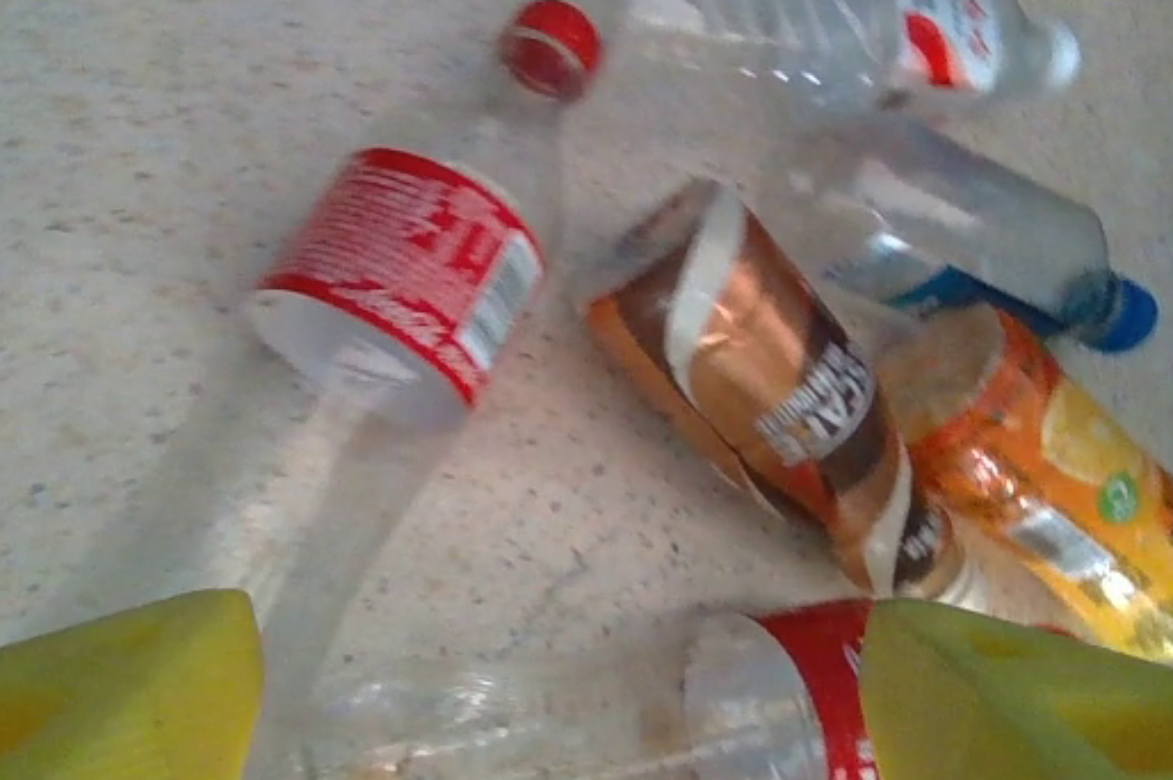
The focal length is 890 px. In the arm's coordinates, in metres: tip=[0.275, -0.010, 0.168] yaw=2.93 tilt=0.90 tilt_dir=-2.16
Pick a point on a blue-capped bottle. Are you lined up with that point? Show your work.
Blue-capped bottle: pixel (898, 215)
Going straight down, the gripper lands at: (302, 632)
Gap right in the picture ≈ 0.170 m
Gap up in the picture ≈ 0.130 m
Picture right, in the arm's axes = (cos(yaw), sin(yaw)) = (cos(2.93), sin(2.93)) = (-0.978, 0.210)
Picture up, in the arm's axes = (-sin(yaw), cos(yaw)) = (-0.210, -0.978)
Move = gap right · picture right + gap up · picture up = 0.170 · (-0.978, 0.210) + 0.130 · (-0.210, -0.978) = (-0.194, -0.091) m
New position = tip + move = (0.275, -0.010) + (-0.194, -0.091) = (0.081, -0.101) m
Distance to move = √((-0.194)² + (-0.091)²) = 0.214 m
Lined up (within 0.02 m)? 0.214 ≥ 0.02, so no
